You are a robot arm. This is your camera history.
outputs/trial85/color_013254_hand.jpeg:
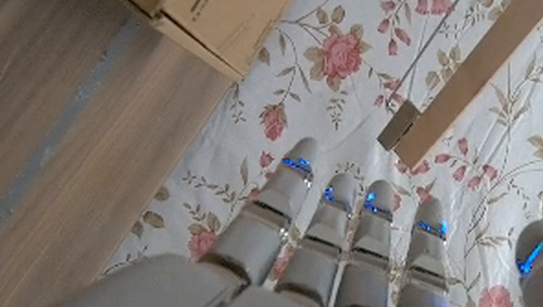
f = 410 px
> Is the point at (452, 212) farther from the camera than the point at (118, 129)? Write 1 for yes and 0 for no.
1
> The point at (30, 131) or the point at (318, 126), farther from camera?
The point at (318, 126)
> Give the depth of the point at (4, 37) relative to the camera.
Approximately 24.4 centimetres
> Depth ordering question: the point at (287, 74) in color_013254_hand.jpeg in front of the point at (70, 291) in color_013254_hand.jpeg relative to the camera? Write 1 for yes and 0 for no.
0
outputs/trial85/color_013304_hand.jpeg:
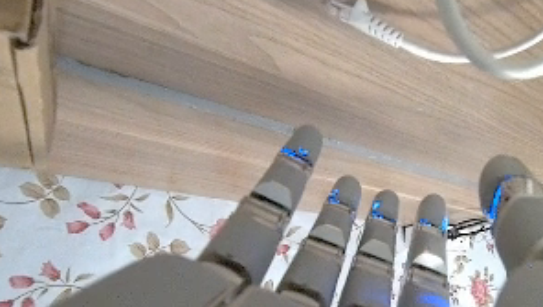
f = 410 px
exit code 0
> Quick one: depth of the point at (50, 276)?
Approximately 53.5 centimetres
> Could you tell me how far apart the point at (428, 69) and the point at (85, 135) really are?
Approximately 31.6 centimetres
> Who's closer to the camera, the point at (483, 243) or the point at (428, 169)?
The point at (428, 169)
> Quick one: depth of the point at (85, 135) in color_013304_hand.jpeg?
Approximately 44.0 centimetres
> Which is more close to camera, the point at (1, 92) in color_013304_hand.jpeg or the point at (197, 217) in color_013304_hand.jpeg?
The point at (1, 92) in color_013304_hand.jpeg
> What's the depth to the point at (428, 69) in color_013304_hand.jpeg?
Approximately 28.7 centimetres
